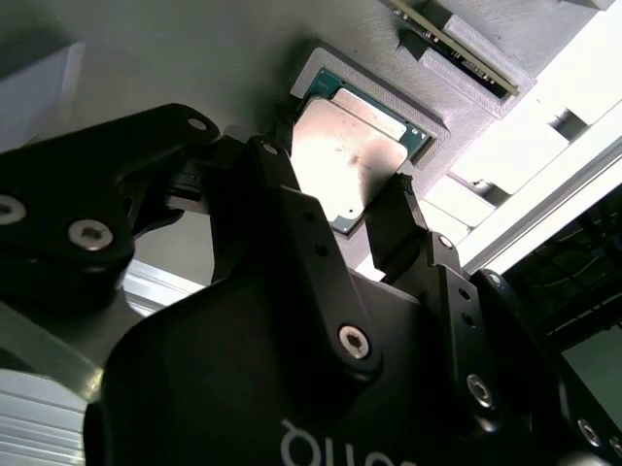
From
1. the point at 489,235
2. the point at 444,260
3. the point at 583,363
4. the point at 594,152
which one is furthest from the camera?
the point at 583,363

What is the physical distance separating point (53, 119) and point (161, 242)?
0.227 feet

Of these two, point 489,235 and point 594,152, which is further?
point 489,235

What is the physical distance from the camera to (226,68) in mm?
135

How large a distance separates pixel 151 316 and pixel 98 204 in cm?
2.3

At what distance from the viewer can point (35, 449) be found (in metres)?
0.352

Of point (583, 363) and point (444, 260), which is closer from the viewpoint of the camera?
point (444, 260)

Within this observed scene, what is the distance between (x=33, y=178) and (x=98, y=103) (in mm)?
91

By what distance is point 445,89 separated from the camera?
0.140 m

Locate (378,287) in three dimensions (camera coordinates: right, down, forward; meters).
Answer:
(0.017, 0.014, 0.096)

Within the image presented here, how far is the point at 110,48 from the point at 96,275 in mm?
105

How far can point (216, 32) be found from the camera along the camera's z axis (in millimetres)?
128

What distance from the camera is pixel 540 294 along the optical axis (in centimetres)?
140.4

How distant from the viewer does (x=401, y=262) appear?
13.3 centimetres

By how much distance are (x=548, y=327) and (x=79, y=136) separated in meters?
1.679

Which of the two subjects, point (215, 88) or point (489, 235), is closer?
point (215, 88)

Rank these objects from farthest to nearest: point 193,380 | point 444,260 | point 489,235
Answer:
point 489,235 > point 444,260 > point 193,380

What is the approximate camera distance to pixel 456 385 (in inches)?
2.86

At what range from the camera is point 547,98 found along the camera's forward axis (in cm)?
14.9

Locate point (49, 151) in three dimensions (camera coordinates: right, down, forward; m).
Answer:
(-0.050, -0.015, 0.073)

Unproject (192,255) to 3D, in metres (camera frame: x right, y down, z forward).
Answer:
(-0.058, 0.012, 0.192)

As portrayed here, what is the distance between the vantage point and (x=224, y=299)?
0.072 m
